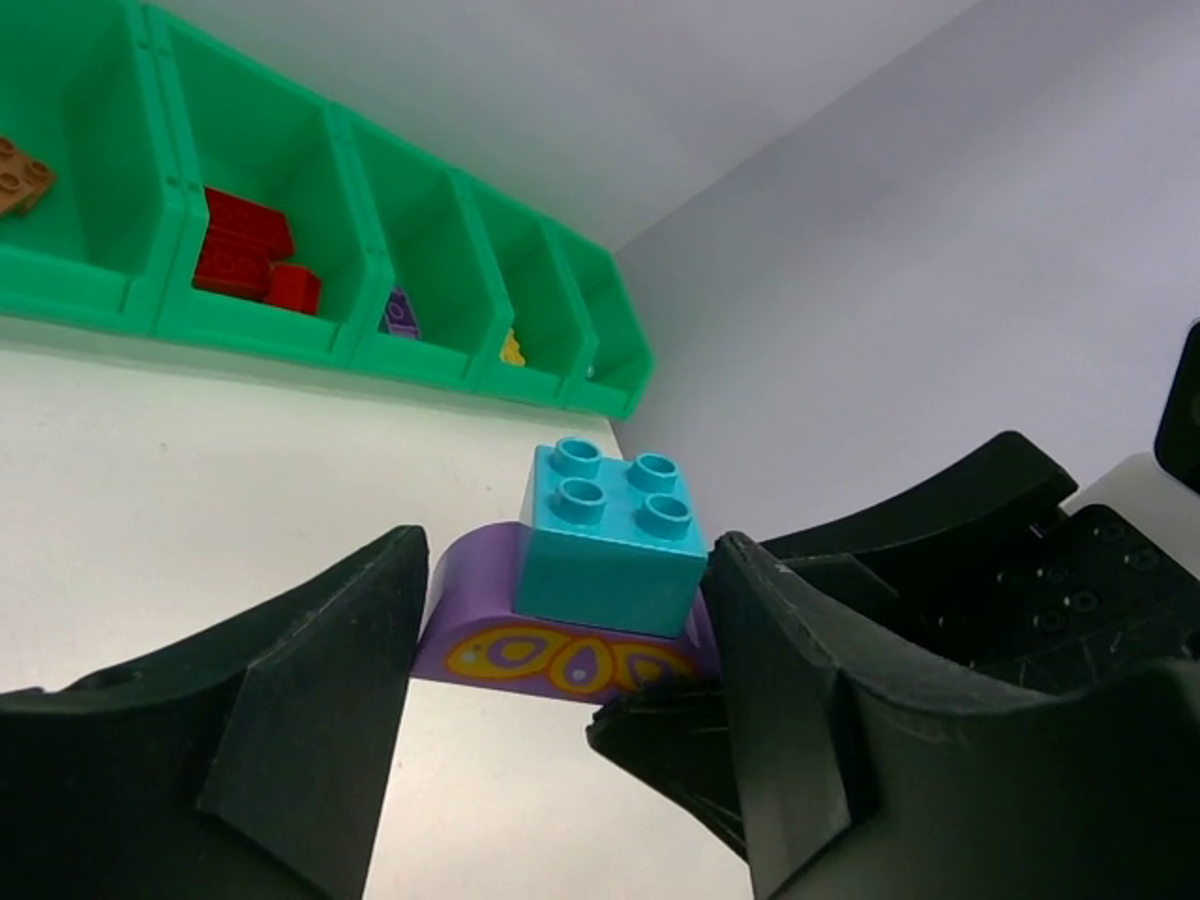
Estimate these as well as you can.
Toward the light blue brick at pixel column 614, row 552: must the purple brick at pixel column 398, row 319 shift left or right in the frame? right
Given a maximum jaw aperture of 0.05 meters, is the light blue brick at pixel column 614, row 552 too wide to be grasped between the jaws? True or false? false
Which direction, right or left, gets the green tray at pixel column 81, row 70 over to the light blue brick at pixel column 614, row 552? right
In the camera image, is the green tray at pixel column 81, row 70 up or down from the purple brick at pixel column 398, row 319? up
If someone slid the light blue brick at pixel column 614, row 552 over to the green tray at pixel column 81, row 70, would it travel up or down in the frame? up
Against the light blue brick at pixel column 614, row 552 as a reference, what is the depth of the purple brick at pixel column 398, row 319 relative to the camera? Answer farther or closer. farther
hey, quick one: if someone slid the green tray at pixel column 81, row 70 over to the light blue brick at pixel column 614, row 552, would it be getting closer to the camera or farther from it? closer
